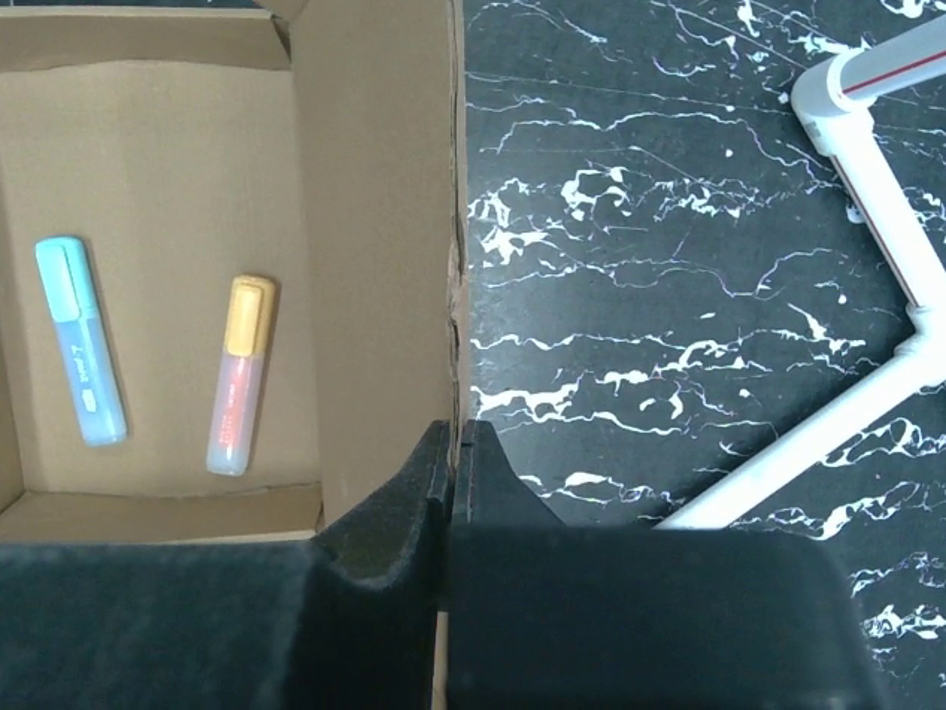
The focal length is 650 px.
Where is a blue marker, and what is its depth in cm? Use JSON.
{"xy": [58, 251], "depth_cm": 34.4}
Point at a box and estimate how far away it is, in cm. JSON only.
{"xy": [221, 139], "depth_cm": 35.8}
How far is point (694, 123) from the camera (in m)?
0.399
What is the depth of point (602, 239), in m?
0.403
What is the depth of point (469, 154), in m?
0.384
